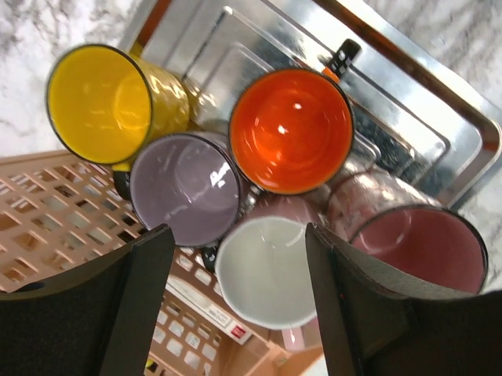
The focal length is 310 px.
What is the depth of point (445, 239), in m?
0.21
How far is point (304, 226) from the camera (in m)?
0.20
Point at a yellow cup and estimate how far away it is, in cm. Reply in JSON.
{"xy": [112, 102], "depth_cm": 29.5}
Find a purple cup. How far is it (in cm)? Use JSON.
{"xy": [189, 187], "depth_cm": 31.3}
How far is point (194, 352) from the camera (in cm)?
29.9
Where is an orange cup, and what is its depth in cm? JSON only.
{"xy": [292, 131], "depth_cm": 28.5}
